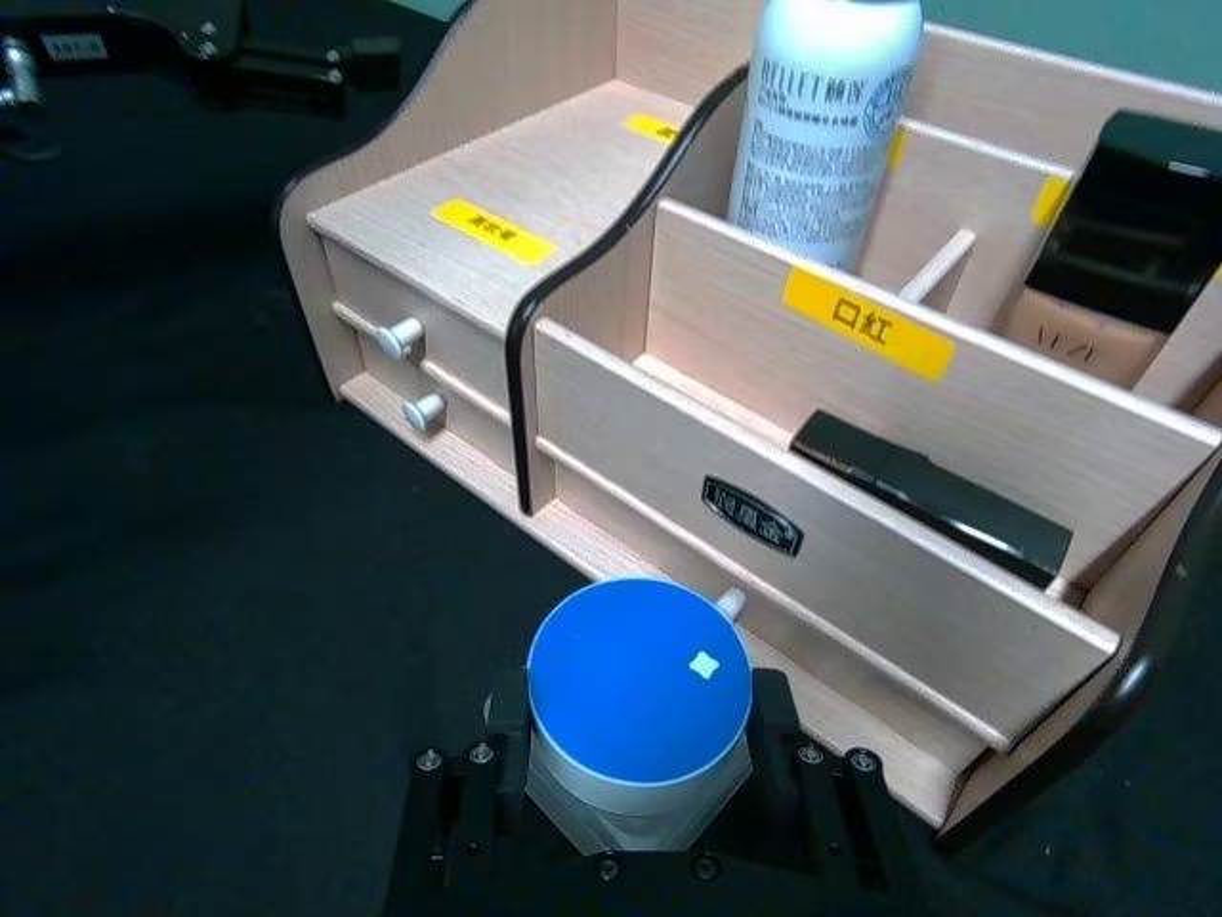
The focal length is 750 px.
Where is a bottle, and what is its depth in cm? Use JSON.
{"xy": [833, 62], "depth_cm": 18.9}
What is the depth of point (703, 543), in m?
0.218
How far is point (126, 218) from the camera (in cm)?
41.6
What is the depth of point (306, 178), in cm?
25.8
